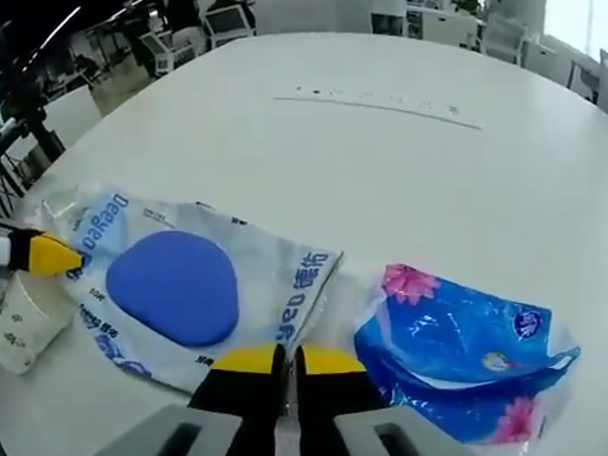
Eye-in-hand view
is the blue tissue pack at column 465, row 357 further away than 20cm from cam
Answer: no
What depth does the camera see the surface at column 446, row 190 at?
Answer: about 21cm
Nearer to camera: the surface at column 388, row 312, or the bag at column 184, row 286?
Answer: the surface at column 388, row 312
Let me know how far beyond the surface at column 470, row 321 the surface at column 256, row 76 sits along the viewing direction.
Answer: about 32cm
